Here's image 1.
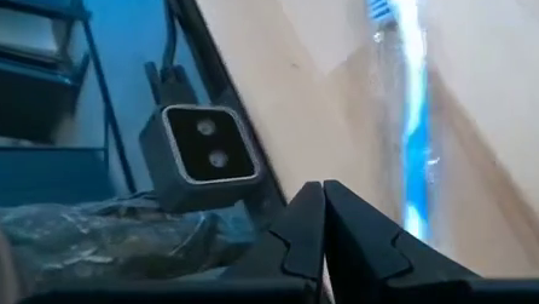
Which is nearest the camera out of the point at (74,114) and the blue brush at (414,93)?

blue brush at (414,93)

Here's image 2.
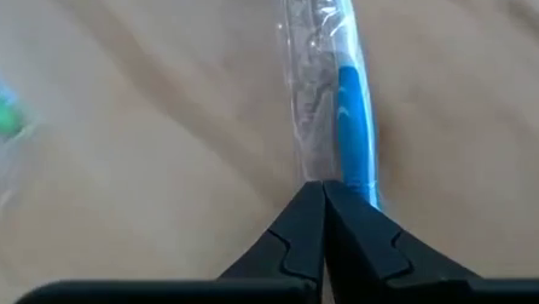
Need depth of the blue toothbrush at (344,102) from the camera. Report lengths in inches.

4.1

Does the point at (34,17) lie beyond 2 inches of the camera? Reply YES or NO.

YES

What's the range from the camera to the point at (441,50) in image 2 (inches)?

4.1

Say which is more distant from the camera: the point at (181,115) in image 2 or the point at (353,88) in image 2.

point at (181,115) in image 2

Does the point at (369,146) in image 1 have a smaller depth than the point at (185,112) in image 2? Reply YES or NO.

NO

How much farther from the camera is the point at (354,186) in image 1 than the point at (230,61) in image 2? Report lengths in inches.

2.0

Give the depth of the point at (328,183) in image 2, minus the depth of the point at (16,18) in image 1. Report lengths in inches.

-87.7

